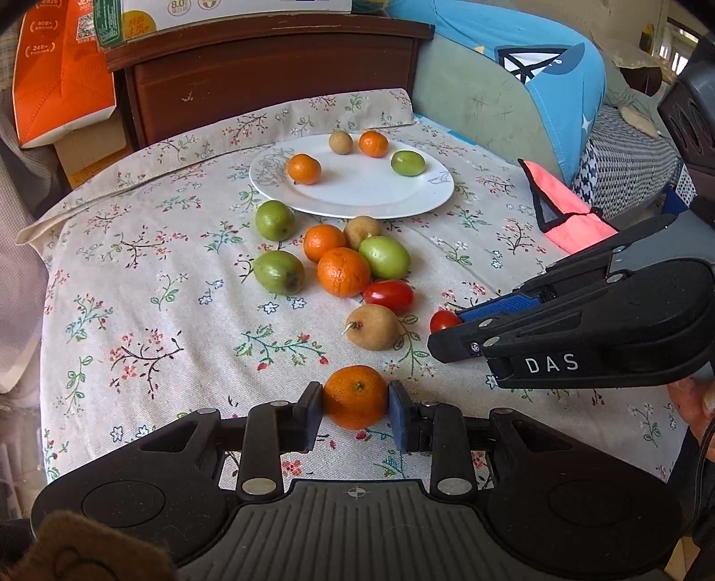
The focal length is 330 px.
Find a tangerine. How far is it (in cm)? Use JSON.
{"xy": [355, 391], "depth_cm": 13.8}
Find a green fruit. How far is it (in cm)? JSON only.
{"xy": [408, 162], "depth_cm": 31.1}
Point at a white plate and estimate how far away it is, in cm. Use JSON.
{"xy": [357, 192], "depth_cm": 29.5}
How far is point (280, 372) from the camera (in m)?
0.178
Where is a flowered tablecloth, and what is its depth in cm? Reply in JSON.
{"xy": [157, 268], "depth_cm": 22.5}
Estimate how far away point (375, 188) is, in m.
0.303
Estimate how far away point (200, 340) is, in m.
0.186
